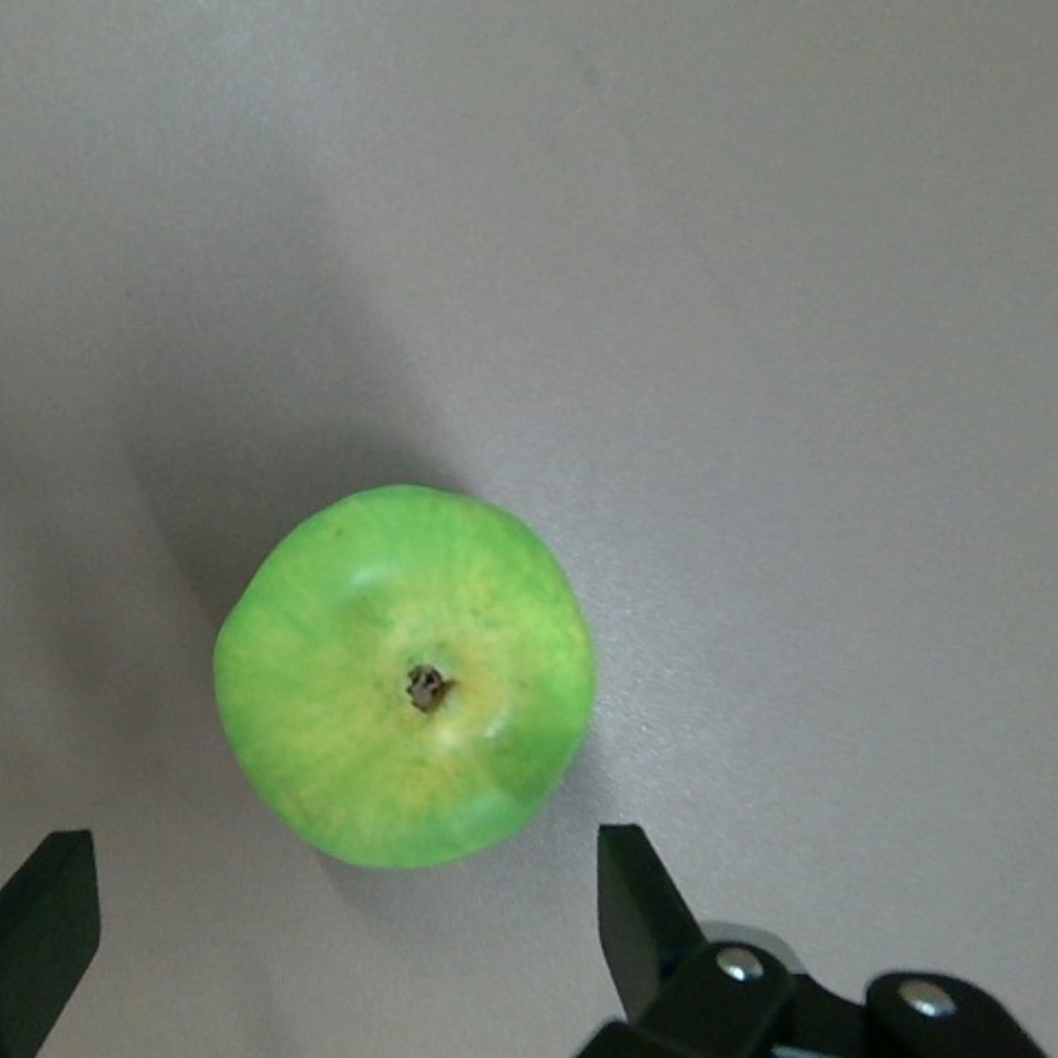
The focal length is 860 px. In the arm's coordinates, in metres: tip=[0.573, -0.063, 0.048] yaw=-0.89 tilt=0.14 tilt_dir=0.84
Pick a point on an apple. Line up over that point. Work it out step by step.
Apple: at (406, 655)
Where the gripper would land: (348, 842)
Gap right in the picture ≈ 0.012 m
Gap up in the picture ≈ 0.037 m
Picture right, in the arm's axes = (cos(yaw), sin(yaw)) = (cos(-0.89), sin(-0.89)) = (0.629, -0.777)
Picture up, in the arm's axes = (-sin(yaw), cos(yaw)) = (0.777, 0.629)
Move = gap right × picture right + gap up × picture up = 0.012 × (0.629, -0.777) + 0.037 × (0.777, 0.629) = (0.036, 0.014) m
Goal = tip + move = (0.573, -0.063) + (0.036, 0.014) = (0.609, -0.049) m
Distance to move = √(0.036² + 0.014²) = 0.039 m
Already lined up (within 0.02 m)? 0.039 ≥ 0.02, so no
